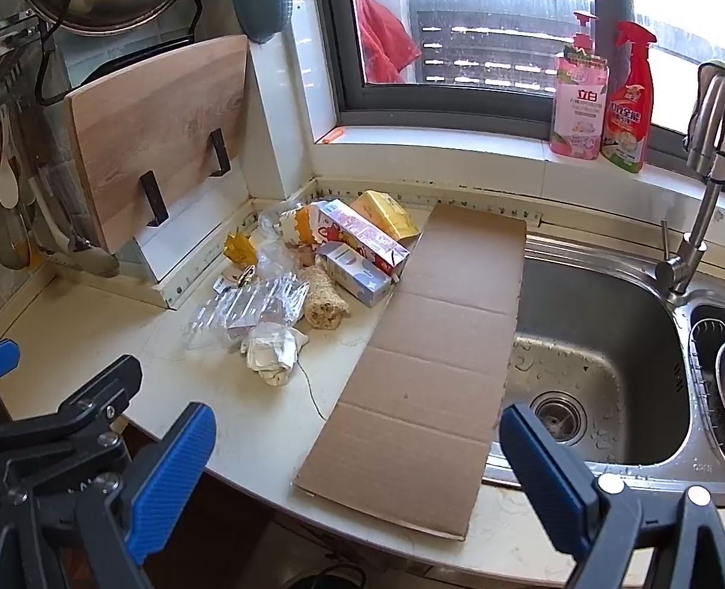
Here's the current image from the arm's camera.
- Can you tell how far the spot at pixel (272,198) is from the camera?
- It's about 65.7 centimeters away.
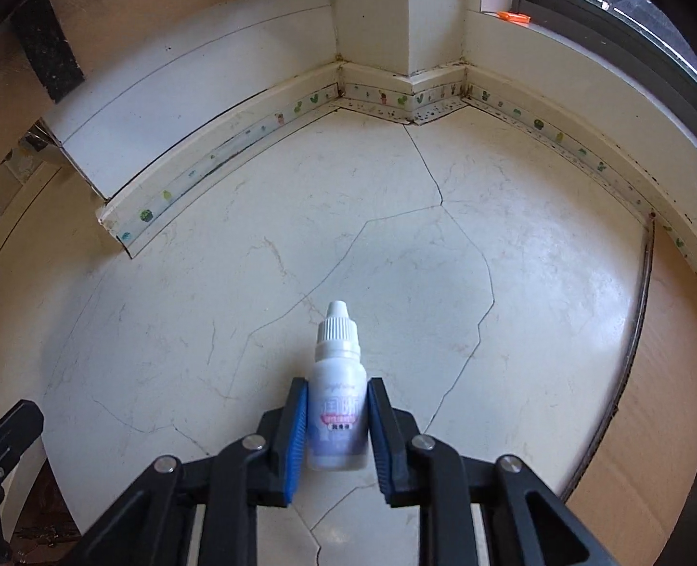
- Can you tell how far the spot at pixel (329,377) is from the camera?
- It's about 10.0 centimeters away.
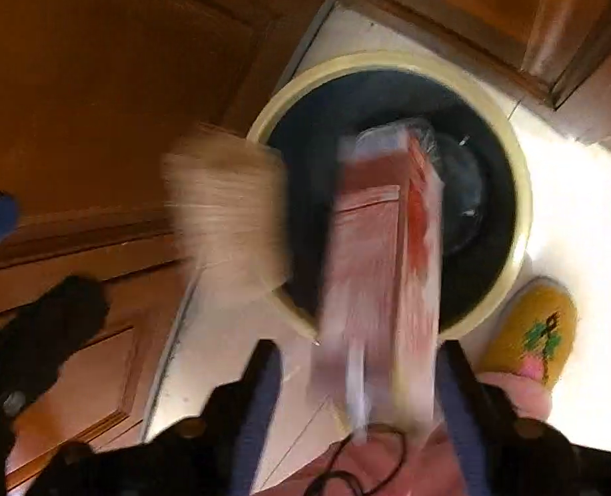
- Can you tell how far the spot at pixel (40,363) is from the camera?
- It's about 8.5 centimeters away.
